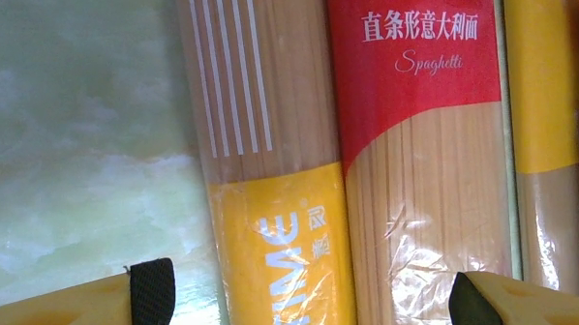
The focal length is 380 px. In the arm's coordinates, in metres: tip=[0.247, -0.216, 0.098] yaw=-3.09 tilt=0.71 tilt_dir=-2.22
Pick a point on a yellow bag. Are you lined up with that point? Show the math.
Yellow bag: at (278, 234)
Spot straight below the gripper: (234, 223)
Gap right in the image ≈ 0.016 m
Gap up in the image ≈ -0.005 m
Image right, in the arm's axes = (cos(yaw), sin(yaw)) = (cos(-3.09), sin(-3.09)) = (-0.999, -0.052)
Image up, in the arm's axes = (-sin(yaw), cos(yaw)) = (0.052, -0.999)
Move = gap right · image right + gap up · image up = 0.016 · (-0.999, -0.052) + (-0.005) · (0.052, -0.999) = (-0.016, 0.004) m
Target = tip + move = (0.247, -0.216) + (-0.016, 0.004) = (0.231, -0.212) m
Length of the move = √((-0.016)² + 0.004²) = 0.016 m
Lined up (within 0.02 m)? 0.016 < 0.02, so yes
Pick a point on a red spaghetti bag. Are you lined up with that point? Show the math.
Red spaghetti bag: at (423, 137)
Spot straight below the gripper: (234, 223)
Gap right in the image ≈ 0.075 m
Gap up in the image ≈ 0.035 m
Image right, in the arm's axes = (cos(yaw), sin(yaw)) = (cos(-3.09), sin(-3.09)) = (-0.999, -0.052)
Image up, in the arm's axes = (-sin(yaw), cos(yaw)) = (0.052, -0.999)
Move = gap right · image right + gap up · image up = 0.075 · (-0.999, -0.052) + 0.035 · (0.052, -0.999) = (-0.073, -0.039) m
Target = tip + move = (0.247, -0.216) + (-0.073, -0.039) = (0.174, -0.255) m
Length of the move = √((-0.073)² + (-0.039)²) = 0.083 m
Lined up (within 0.02 m)? 0.083 ≥ 0.02, so no
